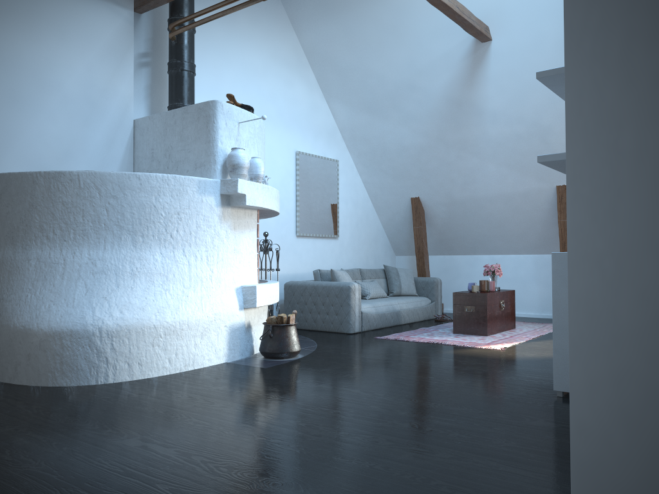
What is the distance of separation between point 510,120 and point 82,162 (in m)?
5.14

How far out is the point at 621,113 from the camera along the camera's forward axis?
1.47 metres

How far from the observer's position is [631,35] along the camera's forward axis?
4.69 feet

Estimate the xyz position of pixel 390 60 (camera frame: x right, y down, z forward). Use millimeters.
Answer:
(819, -2492, 7607)

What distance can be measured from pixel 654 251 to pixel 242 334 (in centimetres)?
420

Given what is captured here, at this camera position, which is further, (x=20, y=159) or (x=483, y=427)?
(x=20, y=159)

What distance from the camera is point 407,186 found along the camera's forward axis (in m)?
8.91

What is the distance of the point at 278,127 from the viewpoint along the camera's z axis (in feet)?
25.3

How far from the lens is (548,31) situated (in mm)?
6446

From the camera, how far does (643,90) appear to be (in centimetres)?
139

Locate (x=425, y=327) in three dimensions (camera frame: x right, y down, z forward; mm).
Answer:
(1257, 1047, 7456)

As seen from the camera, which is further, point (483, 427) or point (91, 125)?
point (91, 125)

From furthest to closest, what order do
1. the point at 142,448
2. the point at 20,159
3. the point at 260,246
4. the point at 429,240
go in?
the point at 429,240, the point at 260,246, the point at 20,159, the point at 142,448

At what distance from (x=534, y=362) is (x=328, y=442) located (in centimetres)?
274

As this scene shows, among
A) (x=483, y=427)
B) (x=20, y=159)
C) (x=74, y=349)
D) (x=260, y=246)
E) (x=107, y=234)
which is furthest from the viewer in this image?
(x=260, y=246)

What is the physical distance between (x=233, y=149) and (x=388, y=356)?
2322mm

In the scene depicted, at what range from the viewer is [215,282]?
4910mm

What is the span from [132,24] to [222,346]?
338 centimetres

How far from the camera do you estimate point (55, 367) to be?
158 inches

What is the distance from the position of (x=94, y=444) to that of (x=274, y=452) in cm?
88

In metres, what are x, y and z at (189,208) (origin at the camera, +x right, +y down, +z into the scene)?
(-1.18, -0.33, 4.79)

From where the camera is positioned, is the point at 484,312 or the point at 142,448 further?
the point at 484,312

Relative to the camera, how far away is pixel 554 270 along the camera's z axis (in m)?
3.66
